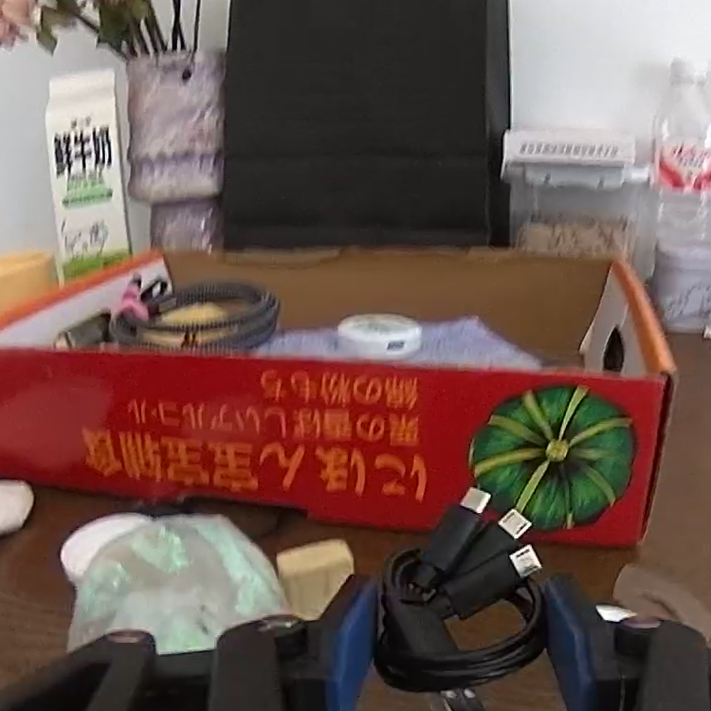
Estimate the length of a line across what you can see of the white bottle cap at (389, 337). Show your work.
Real span ~ 3.8 cm
Opposite edges: (338, 337), (421, 337)
Span in the image = 421 - 338 = 83 px
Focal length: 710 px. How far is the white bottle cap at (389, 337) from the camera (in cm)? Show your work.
Depth = focal length * real span / span in the image = 710 * 3.8 / 83 = 32.5 cm
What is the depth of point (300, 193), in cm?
60.0
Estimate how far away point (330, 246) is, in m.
0.61
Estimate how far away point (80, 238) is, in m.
0.60
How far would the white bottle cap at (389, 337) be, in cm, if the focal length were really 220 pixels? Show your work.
Depth = focal length * real span / span in the image = 220 * 3.8 / 83 = 10.1 cm
